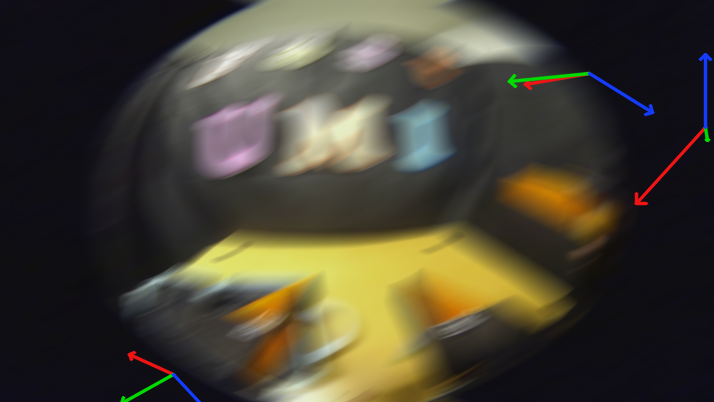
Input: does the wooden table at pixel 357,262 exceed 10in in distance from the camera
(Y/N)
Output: Y
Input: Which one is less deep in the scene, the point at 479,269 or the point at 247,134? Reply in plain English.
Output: I'd say the point at 479,269.
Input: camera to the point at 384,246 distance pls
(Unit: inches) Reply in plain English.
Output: I'd estimate 25in.
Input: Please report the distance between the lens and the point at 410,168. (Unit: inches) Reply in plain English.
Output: I'd say 26in.
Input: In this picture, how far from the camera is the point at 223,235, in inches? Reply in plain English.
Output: Depth: 25in.
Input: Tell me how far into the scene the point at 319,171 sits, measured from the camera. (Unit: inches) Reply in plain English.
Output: 24in or so.
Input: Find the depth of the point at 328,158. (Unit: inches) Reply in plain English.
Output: Maybe 24in.
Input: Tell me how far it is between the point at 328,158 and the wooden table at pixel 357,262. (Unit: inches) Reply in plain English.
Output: ~16in
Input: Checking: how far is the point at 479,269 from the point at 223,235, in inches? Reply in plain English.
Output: I'd say 40in.
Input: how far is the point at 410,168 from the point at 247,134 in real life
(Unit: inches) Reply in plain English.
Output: Around 25in.
